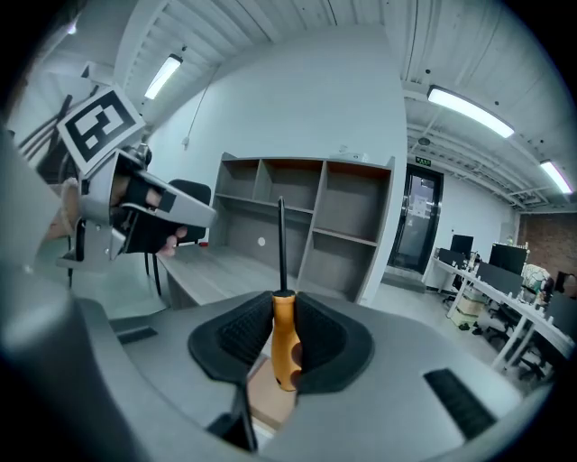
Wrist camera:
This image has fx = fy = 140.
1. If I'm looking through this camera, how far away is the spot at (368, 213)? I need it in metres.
0.542 metres.
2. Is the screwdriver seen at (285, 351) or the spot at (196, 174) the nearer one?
The screwdriver seen at (285, 351).
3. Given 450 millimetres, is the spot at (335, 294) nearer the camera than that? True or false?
False.
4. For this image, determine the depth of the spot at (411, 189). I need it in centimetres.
236.0 centimetres.
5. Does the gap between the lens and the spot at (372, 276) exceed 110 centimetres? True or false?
False.
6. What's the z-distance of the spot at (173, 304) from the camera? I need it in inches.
23.5 inches.
